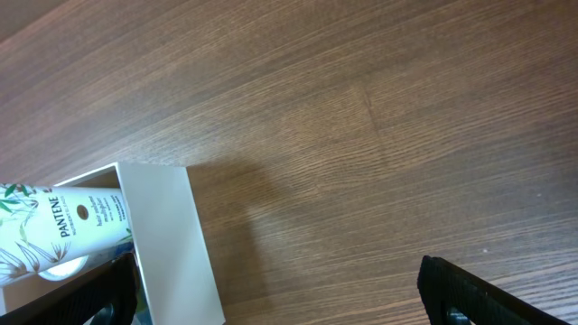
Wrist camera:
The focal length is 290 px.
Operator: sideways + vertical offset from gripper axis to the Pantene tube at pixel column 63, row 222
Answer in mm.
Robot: Shift 157 millimeters left and 53 millimeters down.
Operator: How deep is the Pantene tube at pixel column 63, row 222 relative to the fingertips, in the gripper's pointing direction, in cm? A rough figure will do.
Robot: Roughly 10 centimeters ahead of the tips.
